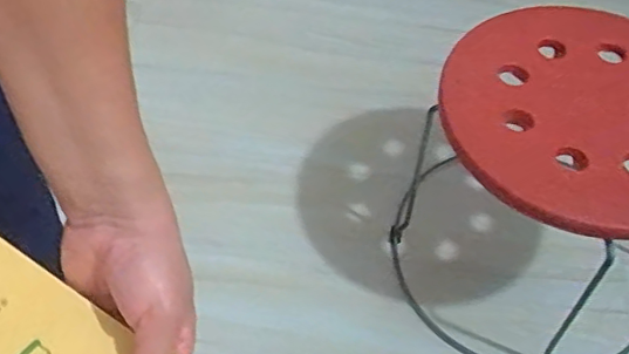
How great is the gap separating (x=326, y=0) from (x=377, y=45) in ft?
0.60

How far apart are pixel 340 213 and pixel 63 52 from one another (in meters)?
0.71

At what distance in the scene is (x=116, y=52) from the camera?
1.036 ft

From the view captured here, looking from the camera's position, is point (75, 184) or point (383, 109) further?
point (383, 109)

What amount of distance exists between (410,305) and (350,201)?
0.625ft

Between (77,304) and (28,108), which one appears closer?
(28,108)

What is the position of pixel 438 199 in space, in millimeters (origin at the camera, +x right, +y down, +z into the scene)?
(186, 34, 1009)

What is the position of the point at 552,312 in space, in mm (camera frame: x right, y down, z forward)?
(302, 172, 848)

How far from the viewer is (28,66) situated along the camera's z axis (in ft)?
0.99

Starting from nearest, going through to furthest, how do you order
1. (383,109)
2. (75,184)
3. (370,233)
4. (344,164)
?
(75,184) < (370,233) < (344,164) < (383,109)

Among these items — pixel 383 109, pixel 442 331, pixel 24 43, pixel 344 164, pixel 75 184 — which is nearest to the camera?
pixel 24 43

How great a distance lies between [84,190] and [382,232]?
63.8cm

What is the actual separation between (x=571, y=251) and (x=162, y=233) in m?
0.73

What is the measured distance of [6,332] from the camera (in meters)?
0.36

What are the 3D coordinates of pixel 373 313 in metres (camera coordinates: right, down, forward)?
(0.075, 0.175, 0.860)

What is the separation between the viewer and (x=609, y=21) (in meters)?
0.79

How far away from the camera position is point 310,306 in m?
0.87

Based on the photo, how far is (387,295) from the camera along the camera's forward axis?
0.88m

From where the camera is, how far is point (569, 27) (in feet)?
2.45

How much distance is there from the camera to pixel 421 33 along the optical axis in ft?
4.03

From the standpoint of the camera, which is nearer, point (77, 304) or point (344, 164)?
point (77, 304)

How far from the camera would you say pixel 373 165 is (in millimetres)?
1025

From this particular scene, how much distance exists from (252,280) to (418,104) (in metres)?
0.41
